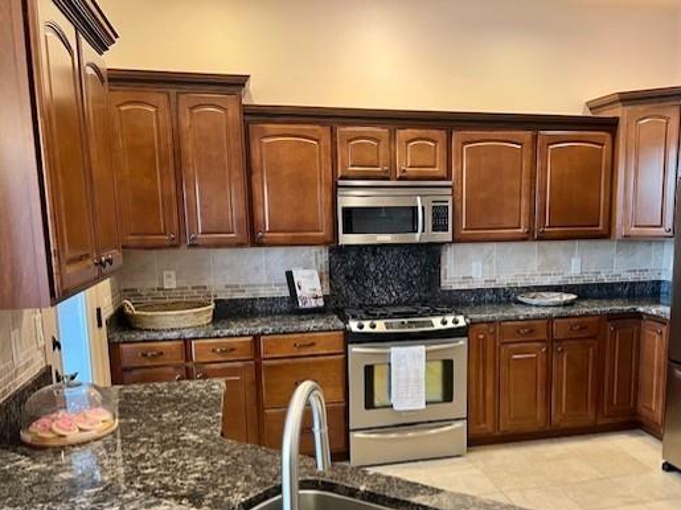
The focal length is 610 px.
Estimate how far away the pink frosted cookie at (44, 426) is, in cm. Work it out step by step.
Edge pixels: (28, 428), (57, 435)
Real size ≈ 8.6 cm
Size in pixels = √((57 − 28)² + (435 − 428)²) = 30 px
Distance = focal length × real size ÷ size in pixels = 610 × 8.6 ÷ 30 = 174.9 cm
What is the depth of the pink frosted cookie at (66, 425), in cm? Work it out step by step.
Edge pixels: (51, 425), (77, 425)
Real size ≈ 7.8 cm
Size in pixels = 77 − 51 = 26 px
Distance = focal length × real size ÷ size in pixels = 610 × 7.8 ÷ 26 = 183.0 cm
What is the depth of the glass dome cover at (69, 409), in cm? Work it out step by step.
Edge pixels: (21, 422), (117, 410)
Real size ≈ 28.9 cm
Size in pixels = √((117 − 21)² + (422 − 410)²) = 97 px
Distance = focal length × real size ÷ size in pixels = 610 × 28.9 ÷ 97 = 181.7 cm
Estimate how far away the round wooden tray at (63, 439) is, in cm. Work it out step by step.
Edge pixels: (20, 438), (117, 428)
Real size ≈ 27.6 cm
Size in pixels = √((117 − 20)² + (438 − 428)²) = 98 px
Distance = focal length × real size ÷ size in pixels = 610 × 27.6 ÷ 98 = 171.8 cm
